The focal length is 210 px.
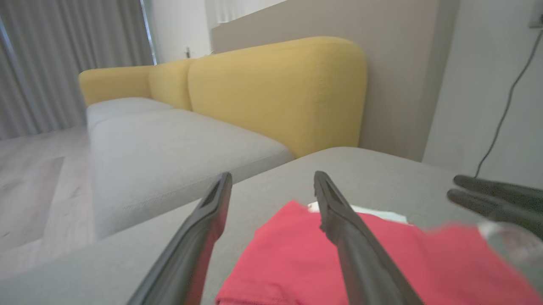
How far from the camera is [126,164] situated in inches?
22.16

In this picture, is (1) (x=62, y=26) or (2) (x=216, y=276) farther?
(1) (x=62, y=26)

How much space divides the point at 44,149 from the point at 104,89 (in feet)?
2.586

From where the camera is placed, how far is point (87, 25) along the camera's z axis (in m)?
2.424

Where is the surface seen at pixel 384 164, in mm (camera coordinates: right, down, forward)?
(257, 4, 472)

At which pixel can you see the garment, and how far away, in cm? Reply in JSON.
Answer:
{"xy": [297, 262], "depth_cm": 19.2}

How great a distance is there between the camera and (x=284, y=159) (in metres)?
0.677

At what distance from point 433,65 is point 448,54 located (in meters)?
0.159

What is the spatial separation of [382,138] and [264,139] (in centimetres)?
46.1

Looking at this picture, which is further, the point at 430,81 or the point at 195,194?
the point at 430,81

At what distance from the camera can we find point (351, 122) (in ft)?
2.541

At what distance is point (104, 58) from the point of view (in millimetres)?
2631

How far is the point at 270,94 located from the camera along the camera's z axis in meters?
0.782

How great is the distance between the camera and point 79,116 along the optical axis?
261.6 cm

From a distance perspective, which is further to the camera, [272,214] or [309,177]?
[309,177]

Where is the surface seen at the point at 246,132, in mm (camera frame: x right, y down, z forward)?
(-99, -115, 811)

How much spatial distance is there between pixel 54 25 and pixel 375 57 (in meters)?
3.476

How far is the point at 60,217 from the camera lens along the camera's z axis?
35.86 inches
